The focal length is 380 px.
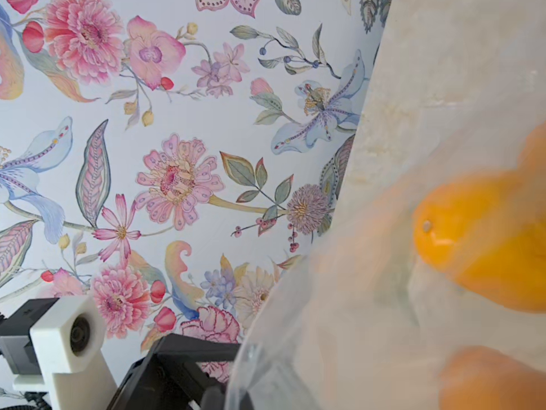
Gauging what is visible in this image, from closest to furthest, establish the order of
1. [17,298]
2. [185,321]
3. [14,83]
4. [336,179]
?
[14,83]
[17,298]
[185,321]
[336,179]

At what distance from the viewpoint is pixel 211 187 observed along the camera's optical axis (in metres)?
0.67

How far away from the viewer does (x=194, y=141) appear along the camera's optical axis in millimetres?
643

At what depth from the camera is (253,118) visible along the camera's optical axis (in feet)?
2.22

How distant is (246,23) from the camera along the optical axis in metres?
0.65

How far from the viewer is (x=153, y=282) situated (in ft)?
2.13

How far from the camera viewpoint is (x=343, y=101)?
737 millimetres

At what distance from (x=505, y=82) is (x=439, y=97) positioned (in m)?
0.09

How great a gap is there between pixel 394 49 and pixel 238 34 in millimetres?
260

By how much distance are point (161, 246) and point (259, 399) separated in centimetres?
57.5

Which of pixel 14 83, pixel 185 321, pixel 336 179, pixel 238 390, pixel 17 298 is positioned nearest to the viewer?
pixel 238 390

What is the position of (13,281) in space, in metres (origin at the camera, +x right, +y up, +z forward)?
(-0.417, -0.114, 0.564)

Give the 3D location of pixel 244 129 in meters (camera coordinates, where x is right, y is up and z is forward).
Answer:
(-0.054, 0.126, 0.673)

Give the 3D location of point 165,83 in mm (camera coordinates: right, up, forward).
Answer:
(-181, 188, 611)

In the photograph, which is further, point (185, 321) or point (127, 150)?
point (185, 321)

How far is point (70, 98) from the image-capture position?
0.56m

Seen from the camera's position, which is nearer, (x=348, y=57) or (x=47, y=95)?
(x=47, y=95)

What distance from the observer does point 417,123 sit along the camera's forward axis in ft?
1.82

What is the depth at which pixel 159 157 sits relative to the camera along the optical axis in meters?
0.62

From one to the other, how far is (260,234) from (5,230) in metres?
0.42

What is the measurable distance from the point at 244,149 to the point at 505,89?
0.39 meters

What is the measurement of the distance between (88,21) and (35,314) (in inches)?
20.17

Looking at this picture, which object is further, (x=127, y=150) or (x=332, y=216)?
(x=332, y=216)
